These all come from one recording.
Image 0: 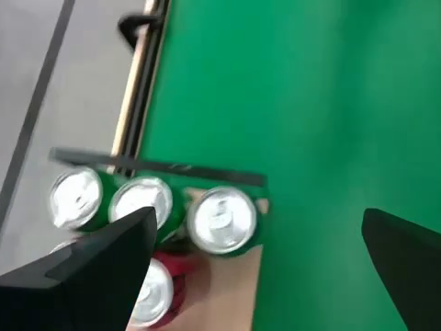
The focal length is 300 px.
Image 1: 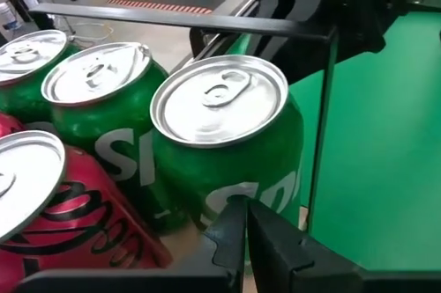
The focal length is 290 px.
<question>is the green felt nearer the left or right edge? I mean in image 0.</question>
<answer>right</answer>
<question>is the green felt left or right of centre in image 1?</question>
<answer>right</answer>
